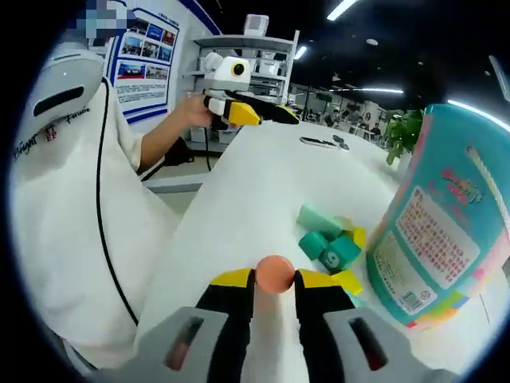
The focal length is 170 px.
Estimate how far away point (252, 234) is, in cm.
19.7
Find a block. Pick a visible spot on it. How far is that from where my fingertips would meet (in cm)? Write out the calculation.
Where the fingertips would meet: at (282, 263), depth ≈ 12.8 cm
Block: at (314, 243), depth ≈ 17.8 cm
Forward = object depth - fingertip depth = 17.8 - 12.8 = 5.0 cm
Right of the fingertips ≈ 4.0 cm
Down from the fingertips ≈ -0.1 cm
Total distance = √(forward² + right² + down²) = √(5.0² + 4.0² + (-0.1)²) = 6.4 cm
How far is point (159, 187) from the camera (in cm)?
39.5
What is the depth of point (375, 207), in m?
0.302
